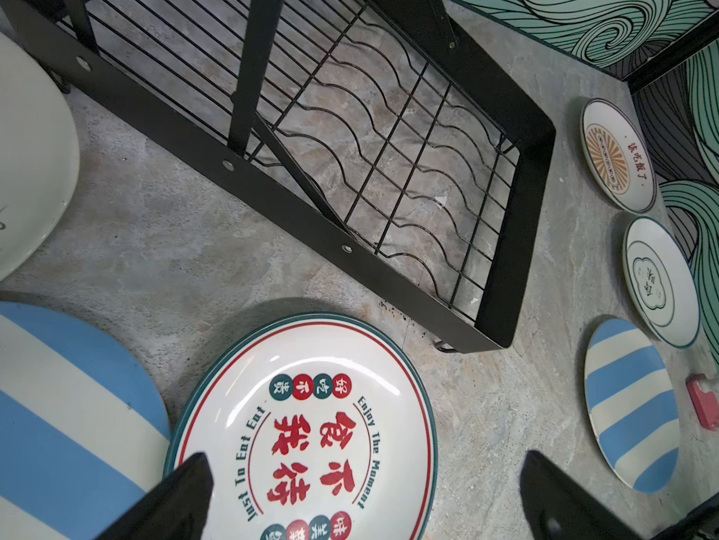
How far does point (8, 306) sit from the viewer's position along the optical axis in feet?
0.63

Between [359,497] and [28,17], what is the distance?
0.36 meters

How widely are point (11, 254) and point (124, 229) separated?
59 mm

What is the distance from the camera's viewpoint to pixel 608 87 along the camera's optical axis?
63.5cm

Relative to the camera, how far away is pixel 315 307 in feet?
0.91

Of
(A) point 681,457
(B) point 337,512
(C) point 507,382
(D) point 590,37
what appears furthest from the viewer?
(D) point 590,37

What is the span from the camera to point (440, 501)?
27.9cm

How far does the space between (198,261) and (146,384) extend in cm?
8.7

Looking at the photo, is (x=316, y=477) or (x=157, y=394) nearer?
(x=157, y=394)

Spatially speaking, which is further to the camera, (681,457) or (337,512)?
(681,457)

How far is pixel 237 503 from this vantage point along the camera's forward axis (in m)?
0.21

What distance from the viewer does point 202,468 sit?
0.09m

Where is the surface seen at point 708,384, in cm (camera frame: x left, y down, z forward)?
(-54.8, 16.8, 48.5)

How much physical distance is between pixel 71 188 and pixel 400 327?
264 mm

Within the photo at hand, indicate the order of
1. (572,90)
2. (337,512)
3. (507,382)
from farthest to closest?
1. (572,90)
2. (507,382)
3. (337,512)

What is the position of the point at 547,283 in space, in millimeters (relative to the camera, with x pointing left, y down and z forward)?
(-245, 17, 413)

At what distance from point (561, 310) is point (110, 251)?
480mm

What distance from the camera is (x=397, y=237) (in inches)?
12.66

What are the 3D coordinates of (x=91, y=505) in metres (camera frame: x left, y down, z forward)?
(0.158, 0.130, 0.188)

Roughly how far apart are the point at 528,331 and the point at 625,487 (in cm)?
22.5

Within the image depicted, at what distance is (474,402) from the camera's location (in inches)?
12.59

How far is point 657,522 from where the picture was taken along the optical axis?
0.39 metres

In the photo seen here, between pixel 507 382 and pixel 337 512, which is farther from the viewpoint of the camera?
pixel 507 382
